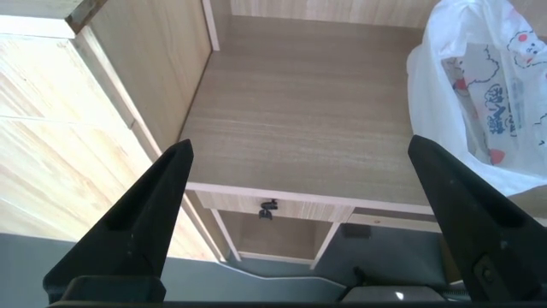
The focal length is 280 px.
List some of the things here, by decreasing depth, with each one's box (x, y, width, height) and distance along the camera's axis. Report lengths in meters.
1. wooden drawer: [196, 192, 157, 30], 0.526 m
2. wooden drawer: [347, 208, 94, 25], 0.522 m
3. white plastic bag: [407, 0, 140, 195], 0.518 m
4. wooden cabinet: [180, 0, 260, 266], 0.504 m
5. wooden cabinet: [0, 0, 218, 260], 0.309 m

